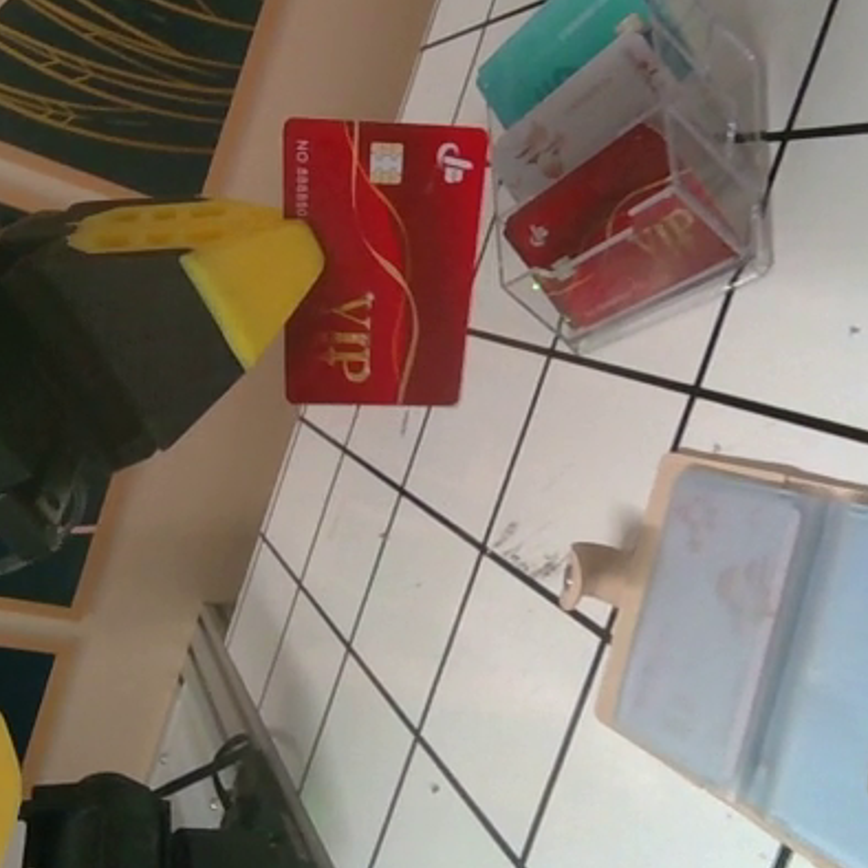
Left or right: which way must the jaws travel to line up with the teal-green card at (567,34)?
To grasp the teal-green card at (567,34), the jaws have to slide right.

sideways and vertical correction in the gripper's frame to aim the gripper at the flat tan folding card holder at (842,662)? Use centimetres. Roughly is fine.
Aligning the claw with the flat tan folding card holder at (842,662) in the gripper's frame takes 11 cm right and 9 cm down.

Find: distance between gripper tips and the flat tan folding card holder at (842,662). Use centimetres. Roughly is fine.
Measured at the fingertips, my distance to the flat tan folding card holder at (842,662) is 19 cm.

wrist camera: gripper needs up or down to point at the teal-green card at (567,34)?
To aim directly at the teal-green card at (567,34), the end effector must shift, in its own camera frame, up.

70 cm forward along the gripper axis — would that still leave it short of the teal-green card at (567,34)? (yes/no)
no

